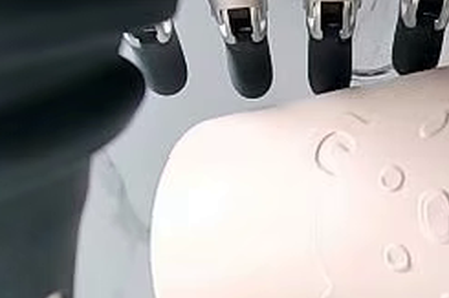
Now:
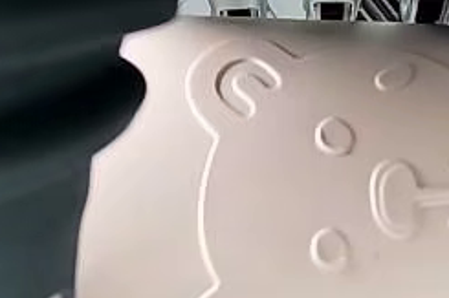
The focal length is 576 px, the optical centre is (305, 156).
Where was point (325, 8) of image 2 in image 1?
on the gripper
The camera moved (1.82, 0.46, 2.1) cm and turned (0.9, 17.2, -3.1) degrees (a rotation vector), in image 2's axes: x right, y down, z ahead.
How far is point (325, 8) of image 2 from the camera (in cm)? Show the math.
In image 1: it moves with the camera, so can't triangulate
Estimated depth ≈ 14.7 cm
